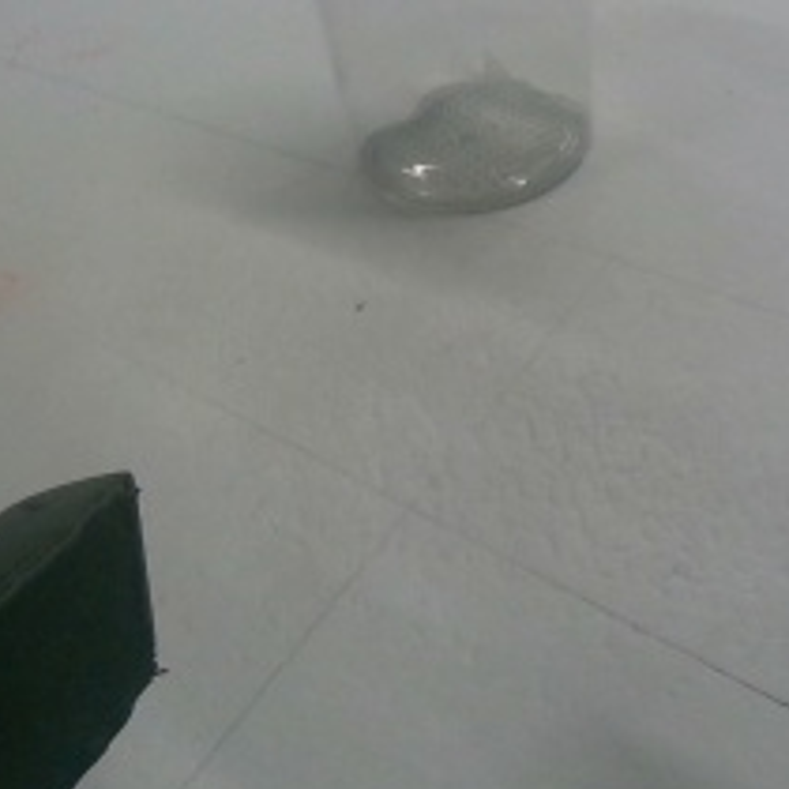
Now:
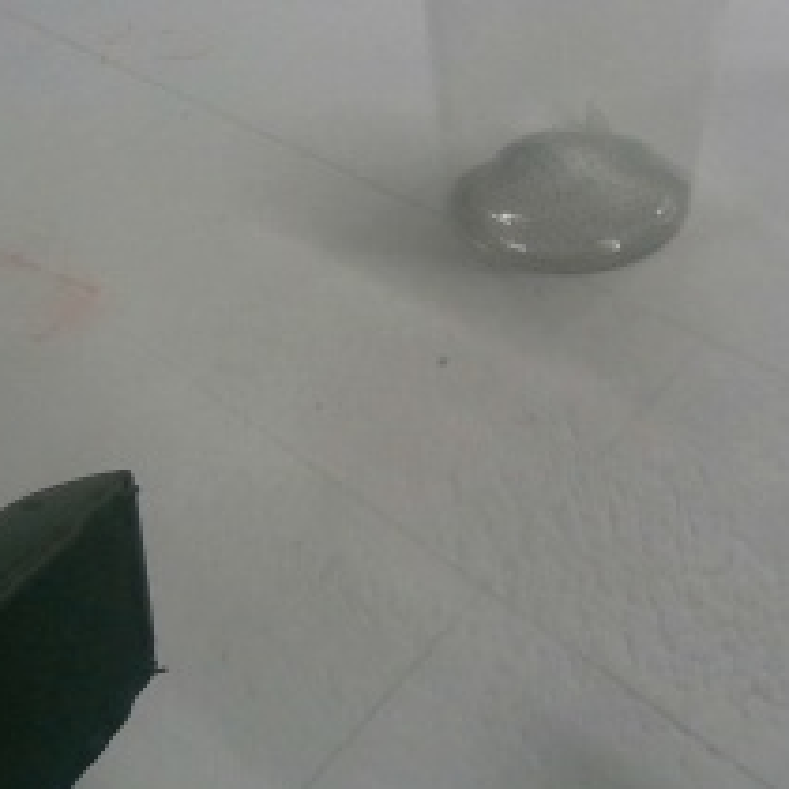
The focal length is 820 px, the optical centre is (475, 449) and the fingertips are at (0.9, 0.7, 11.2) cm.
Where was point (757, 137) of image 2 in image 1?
[654, 73]
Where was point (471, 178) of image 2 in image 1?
[377, 136]
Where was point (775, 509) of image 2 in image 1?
[686, 404]
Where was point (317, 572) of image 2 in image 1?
[248, 511]
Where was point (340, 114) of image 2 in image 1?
[246, 93]
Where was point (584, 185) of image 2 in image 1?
[488, 131]
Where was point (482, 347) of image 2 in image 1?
[398, 289]
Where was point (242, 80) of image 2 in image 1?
[147, 69]
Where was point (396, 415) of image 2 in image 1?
[317, 360]
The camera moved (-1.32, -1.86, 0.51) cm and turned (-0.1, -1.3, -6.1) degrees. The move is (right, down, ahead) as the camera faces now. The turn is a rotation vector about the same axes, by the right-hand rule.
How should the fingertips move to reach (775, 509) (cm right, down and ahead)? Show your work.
In image 1: (686, 404)
Lens distortion: small
With the camera's turn undone = (686, 404) rotated by (0.1, 1.3, 6.1) degrees = (710, 426)
Disparity in y = 426 − 509 = -83 px
Pixels from centre = 426 − 449 = -23 px
Depth = (focal length × move down − pixels from centre × move ahead) / disparity = (820 × (-1.86) − (-23) × 0.51) / (-83) = (-1525.2 − (-11.73)) / (-83) = -1513.47 / (-83) = 18.2 cm
Right of the camera = (x − centre x) × depth / focal length = (775 − 475) × 18.2 / 820 = 6.7 cm
Down from the camera = (y − centre y) × depth / focal length = (509 − 449) × 18.2 / 820 = 1.3 cm
Offset = (right, down, depth) − fingertips = (6.7, 1.3, 18.2) − (0.9, 0.7, 11.2) = (5.8, 0.6, 7.0) cm
Between the fingers? no
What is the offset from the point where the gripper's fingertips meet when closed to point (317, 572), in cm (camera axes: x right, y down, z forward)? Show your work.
In image 1: (248, 511)
Lens distortion: small
With the camera's turn undone = (248, 511) rotated by (0.1, 1.3, 6.1) degrees = (263, 486)
Disparity in y = 486 − 572 = -86 px
Pixels from centre = 486 − 449 = 37 px
Depth = (focal length × move down − pixels from centre × move ahead) / disparity = (820 × (-1.86) − 37 × 0.51) / (-86) = (-1525.2 − 18.87) / (-86) = -1544.07 / (-86) = 18.0 cm
Right of the camera = (x − centre x) × depth / focal length = (317 − 475) × 18.0 / 820 = -3.5 cm
Down from the camera = (y − centre y) × depth / focal length = (572 − 449) × 18.0 / 820 = 2.7 cm
Offset = (right, down, depth) − fingertips = (-3.5, 2.7, 18.0) − (0.9, 0.7, 11.2) = (-4.4, 2.0, 6.8) cm
Between the fingers? no
